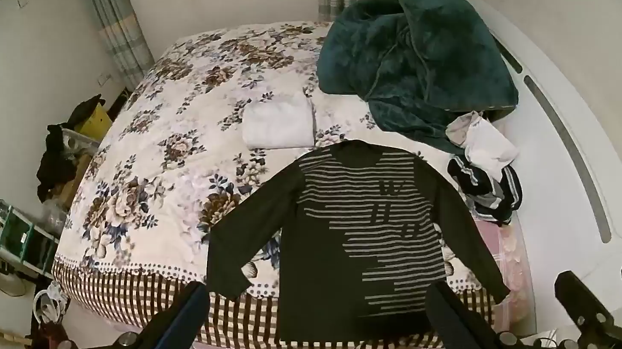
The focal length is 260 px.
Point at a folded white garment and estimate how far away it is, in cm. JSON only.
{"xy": [278, 125], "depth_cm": 68.7}
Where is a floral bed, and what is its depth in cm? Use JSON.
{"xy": [165, 155], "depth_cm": 70.3}
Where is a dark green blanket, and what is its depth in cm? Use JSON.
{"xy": [409, 70], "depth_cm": 74.7}
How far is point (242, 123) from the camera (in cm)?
69.5
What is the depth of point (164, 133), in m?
0.752
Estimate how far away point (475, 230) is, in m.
0.558
